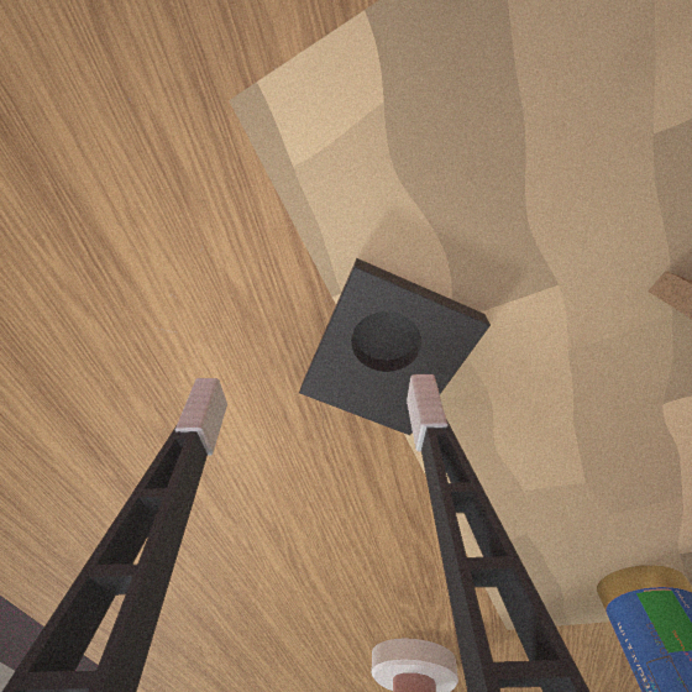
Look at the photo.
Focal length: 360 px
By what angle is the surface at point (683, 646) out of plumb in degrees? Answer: 0°
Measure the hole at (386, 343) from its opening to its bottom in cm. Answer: 1.1 cm
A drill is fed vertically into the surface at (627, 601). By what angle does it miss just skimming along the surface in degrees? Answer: 0°
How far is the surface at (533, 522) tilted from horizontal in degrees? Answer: 0°
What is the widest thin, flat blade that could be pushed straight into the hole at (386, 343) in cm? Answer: 3.4 cm
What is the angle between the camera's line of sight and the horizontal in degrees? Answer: 58°
